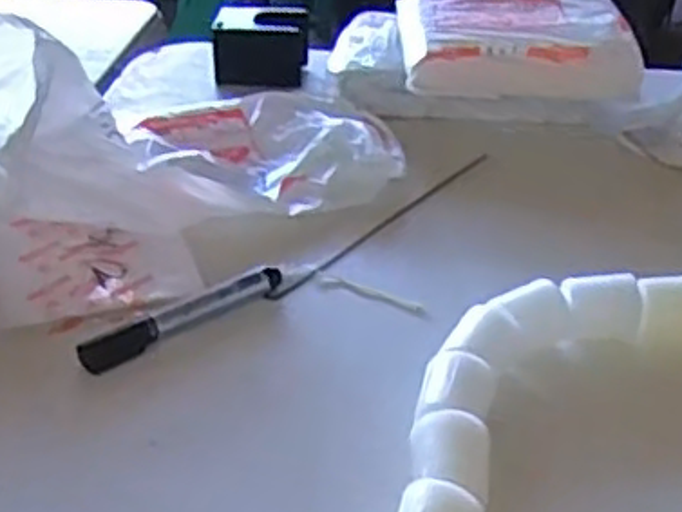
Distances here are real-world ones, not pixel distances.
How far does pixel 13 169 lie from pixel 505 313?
32.9 centimetres

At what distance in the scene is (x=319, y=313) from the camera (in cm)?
64.4

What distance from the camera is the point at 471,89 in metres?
0.833

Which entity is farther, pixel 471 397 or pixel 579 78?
pixel 579 78

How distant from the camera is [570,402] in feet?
1.847

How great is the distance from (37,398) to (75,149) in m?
0.216

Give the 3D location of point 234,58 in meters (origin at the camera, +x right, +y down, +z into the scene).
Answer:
(-0.100, -0.186, 0.947)

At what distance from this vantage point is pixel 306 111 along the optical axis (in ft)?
2.825

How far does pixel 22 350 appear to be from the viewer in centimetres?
59.0

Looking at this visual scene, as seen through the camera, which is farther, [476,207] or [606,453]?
[476,207]

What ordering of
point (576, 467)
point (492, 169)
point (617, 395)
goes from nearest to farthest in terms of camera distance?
point (576, 467) → point (617, 395) → point (492, 169)

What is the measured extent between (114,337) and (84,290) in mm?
72

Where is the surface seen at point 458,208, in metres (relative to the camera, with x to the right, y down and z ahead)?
(0.088, -0.035, 0.759)

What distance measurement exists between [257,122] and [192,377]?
309 millimetres

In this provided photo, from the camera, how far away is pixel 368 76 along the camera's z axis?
0.877 m

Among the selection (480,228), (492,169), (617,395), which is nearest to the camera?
(617,395)

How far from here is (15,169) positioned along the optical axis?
65.6 centimetres

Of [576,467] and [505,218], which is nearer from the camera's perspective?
[576,467]

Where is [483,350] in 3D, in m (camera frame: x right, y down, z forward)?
(0.079, 0.052, 0.568)

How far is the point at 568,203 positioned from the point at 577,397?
0.225 m

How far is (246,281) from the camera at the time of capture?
25.28 inches

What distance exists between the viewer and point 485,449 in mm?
505

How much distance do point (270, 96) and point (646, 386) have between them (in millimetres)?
422
